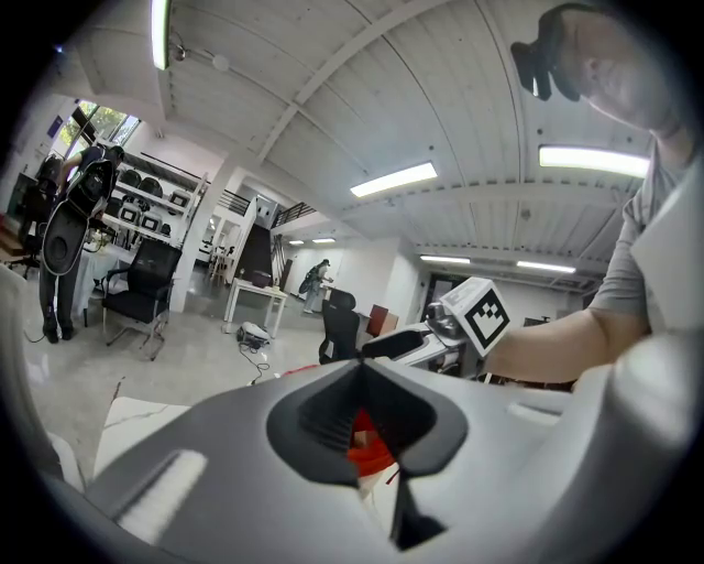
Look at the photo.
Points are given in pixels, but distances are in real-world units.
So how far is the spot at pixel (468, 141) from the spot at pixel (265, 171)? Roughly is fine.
About 10 feet apart.
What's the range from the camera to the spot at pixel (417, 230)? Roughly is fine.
Somewhere near 12 feet.
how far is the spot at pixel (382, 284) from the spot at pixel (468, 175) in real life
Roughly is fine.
9 feet
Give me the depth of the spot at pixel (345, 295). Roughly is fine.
Approximately 5 feet.
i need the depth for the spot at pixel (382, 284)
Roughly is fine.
13 feet from the camera.
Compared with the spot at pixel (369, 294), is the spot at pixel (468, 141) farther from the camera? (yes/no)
No
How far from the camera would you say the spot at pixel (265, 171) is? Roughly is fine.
I'd say 8 feet.
